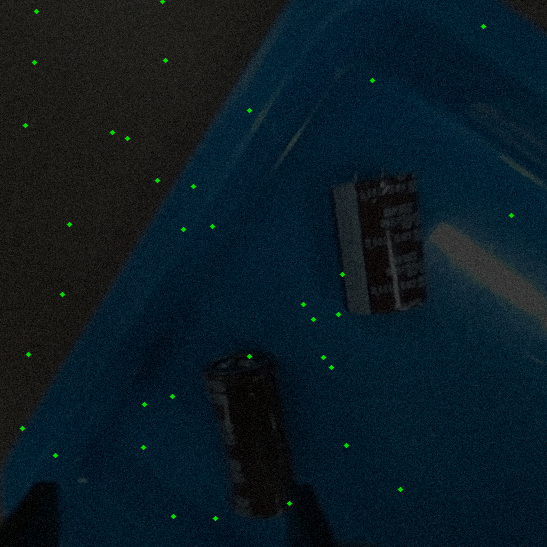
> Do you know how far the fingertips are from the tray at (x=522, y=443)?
14.8 centimetres
